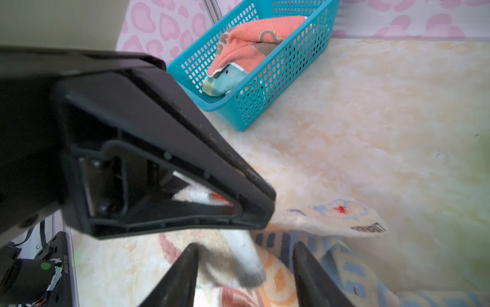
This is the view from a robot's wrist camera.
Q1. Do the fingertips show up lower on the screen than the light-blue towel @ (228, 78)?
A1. yes

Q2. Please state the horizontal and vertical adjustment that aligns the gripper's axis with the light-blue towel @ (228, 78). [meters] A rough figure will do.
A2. left 0.03 meters; up 0.05 meters

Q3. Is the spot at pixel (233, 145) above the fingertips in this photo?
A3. yes

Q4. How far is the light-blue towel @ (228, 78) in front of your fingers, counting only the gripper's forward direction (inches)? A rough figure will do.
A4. approximately 15 inches

